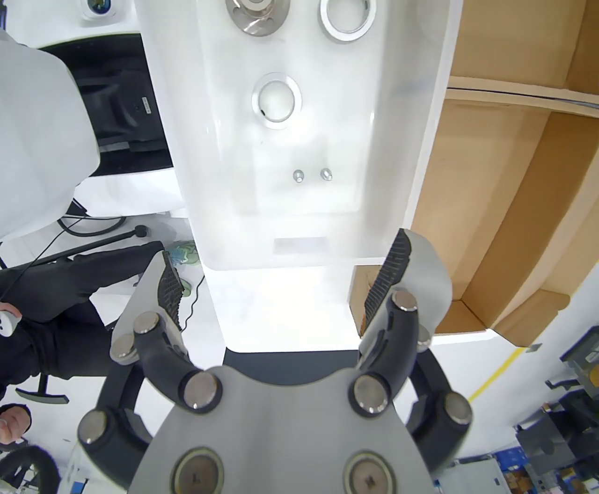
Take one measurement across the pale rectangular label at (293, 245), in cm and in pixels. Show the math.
True span ≈ 5.9 cm
Endpoints: (273, 246), (327, 245)
Span in the image = √((327 - 273)² + (246 - 245)²) = 54 px
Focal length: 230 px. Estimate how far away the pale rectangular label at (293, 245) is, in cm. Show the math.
Distance from the camera = focal length × true span / span in the image = 230 × 5.9 / 54 = 25.1 cm
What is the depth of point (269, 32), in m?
0.196
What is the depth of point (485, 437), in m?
3.058
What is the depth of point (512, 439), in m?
3.196
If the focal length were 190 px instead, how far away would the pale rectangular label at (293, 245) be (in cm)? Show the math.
Distance from the camera = focal length × true span / span in the image = 190 × 5.9 / 54 = 20.8 cm
